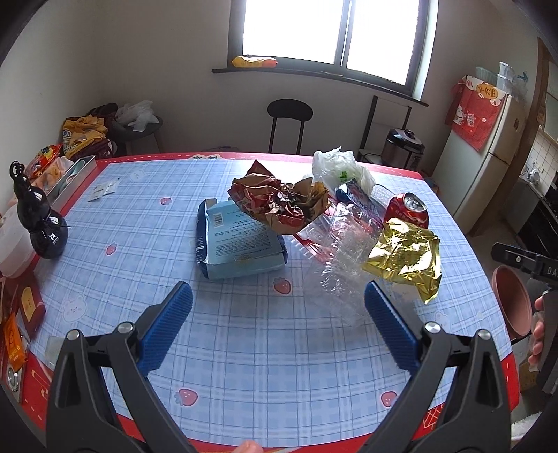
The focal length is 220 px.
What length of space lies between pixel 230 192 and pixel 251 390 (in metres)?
0.259

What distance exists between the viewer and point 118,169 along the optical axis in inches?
19.87

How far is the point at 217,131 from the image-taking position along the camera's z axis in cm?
121.4

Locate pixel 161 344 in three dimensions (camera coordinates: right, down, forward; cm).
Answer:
(-5.0, 5.1, 7.0)

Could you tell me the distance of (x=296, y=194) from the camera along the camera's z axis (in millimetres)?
310

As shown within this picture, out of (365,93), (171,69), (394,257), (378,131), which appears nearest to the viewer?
(394,257)

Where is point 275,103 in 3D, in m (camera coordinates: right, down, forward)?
(-0.024, -0.647, 1.027)

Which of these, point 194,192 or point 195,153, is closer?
point 194,192

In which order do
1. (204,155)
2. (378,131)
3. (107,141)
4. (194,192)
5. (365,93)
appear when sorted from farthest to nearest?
(378,131)
(365,93)
(107,141)
(204,155)
(194,192)

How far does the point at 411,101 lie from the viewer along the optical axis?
3.978 feet

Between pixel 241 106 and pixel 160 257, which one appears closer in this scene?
pixel 160 257

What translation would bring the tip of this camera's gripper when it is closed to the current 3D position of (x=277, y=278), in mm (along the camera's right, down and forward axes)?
(-3, 47, 187)

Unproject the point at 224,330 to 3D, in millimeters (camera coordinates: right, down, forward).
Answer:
(-72, 139, 251)

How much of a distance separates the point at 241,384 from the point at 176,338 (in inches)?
4.04

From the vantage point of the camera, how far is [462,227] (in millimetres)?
1418

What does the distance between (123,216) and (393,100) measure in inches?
65.96

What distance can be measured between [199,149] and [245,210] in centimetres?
117.5

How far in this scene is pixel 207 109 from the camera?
1099 millimetres

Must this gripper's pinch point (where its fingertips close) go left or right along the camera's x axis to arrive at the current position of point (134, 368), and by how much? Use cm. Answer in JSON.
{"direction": "left", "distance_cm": 4.5}

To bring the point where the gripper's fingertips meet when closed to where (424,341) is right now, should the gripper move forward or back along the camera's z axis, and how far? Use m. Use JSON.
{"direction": "back", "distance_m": 0.071}

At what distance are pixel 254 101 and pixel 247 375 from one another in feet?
4.253

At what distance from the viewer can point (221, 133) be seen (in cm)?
122.9

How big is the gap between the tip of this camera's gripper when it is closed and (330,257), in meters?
0.158

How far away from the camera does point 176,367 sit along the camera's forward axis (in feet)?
0.667

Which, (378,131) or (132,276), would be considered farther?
(378,131)

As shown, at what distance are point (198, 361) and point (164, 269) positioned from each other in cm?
15.8

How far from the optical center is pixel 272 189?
31.3 centimetres
